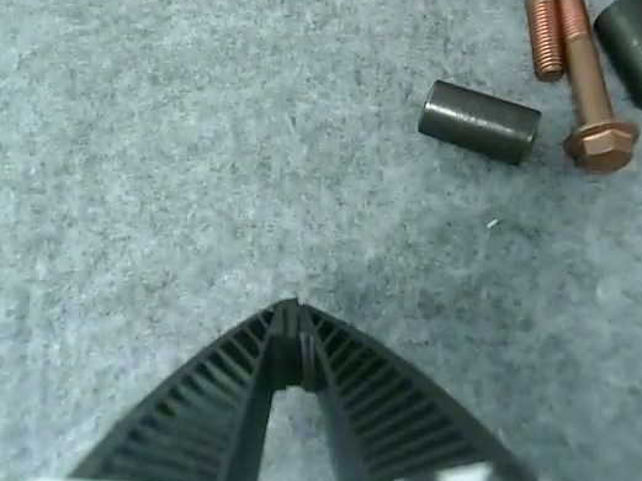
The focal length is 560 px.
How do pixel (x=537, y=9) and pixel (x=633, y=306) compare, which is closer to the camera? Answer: pixel (x=633, y=306)
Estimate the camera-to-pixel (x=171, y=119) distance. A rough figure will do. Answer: 8 inches
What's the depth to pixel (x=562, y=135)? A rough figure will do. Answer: 7 inches
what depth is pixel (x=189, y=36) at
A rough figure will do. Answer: 8 inches
